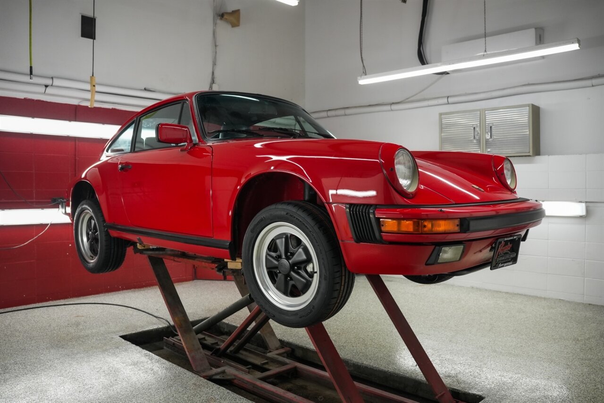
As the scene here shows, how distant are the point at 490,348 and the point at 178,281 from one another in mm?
4041

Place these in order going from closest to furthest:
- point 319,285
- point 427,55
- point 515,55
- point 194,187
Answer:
point 319,285 → point 194,187 → point 515,55 → point 427,55

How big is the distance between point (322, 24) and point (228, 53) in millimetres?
1921

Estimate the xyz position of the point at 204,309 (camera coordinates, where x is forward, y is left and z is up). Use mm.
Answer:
(4973, 1020, -1134)

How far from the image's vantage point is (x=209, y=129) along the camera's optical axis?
238 cm

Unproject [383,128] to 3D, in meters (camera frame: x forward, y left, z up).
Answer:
(7.23, -1.25, 1.11)

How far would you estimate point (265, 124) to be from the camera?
8.05 ft

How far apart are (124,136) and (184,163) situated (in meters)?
1.10

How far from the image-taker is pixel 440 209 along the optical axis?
166cm

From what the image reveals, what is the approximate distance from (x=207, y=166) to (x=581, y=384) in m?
2.71

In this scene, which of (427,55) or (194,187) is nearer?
(194,187)

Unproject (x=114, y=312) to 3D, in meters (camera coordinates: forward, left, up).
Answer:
(4.76, 1.88, -1.11)

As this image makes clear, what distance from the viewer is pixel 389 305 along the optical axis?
8.64 ft

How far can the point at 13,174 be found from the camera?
4.94 m

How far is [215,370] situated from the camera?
11.2ft

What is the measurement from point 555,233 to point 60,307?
18.1 feet

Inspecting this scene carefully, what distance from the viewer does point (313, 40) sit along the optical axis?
8.09m

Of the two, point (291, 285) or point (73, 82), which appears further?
point (73, 82)

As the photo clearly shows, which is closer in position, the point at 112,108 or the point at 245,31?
the point at 112,108

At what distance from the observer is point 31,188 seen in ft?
16.6

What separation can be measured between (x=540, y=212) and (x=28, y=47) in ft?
17.0

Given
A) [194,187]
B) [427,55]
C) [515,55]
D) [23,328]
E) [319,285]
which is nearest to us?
[319,285]

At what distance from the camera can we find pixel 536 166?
219 inches
